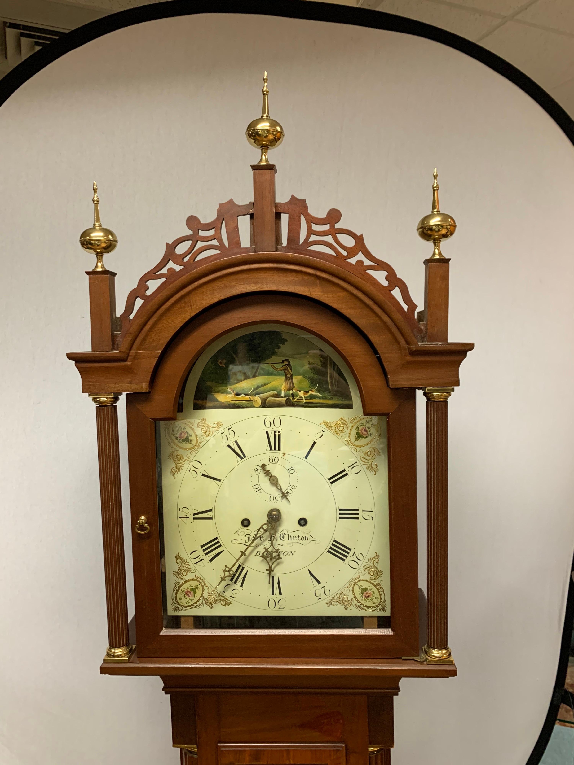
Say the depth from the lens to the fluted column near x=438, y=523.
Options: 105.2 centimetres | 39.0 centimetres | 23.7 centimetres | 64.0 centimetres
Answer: 105.2 centimetres
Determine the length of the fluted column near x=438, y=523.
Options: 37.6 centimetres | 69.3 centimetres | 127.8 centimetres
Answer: 37.6 centimetres
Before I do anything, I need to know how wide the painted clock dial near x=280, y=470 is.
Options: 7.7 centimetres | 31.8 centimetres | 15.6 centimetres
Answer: 31.8 centimetres
